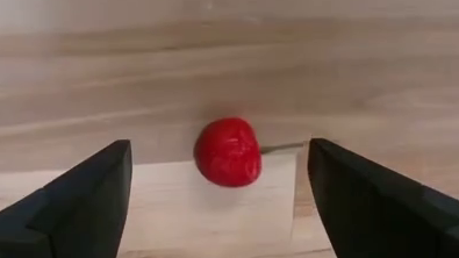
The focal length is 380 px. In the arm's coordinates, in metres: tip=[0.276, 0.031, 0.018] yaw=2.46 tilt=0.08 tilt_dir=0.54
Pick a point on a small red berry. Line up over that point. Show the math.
Small red berry: at (228, 151)
Spot straight below the gripper: (223, 120)
Gap right in the image ≈ 0.001 m
Gap up in the image ≈ -0.008 m
Image right, in the arm's axes = (cos(yaw), sin(yaw)) = (cos(2.46), sin(2.46)) = (-0.777, 0.630)
Image up, in the arm's axes = (-sin(yaw), cos(yaw)) = (-0.630, -0.777)
Move = gap right × image right + gap up × image up = 0.001 × (-0.777, 0.630) + (-0.008) × (-0.630, -0.777) = (0.004, 0.007) m
Target = tip + move = (0.276, 0.031) + (0.004, 0.007) = (0.280, 0.038) m
Length of the move = √(0.004² + 0.007²) = 0.008 m
Lined up before the move (within 0.02 m)? 0.008 < 0.02, so yes
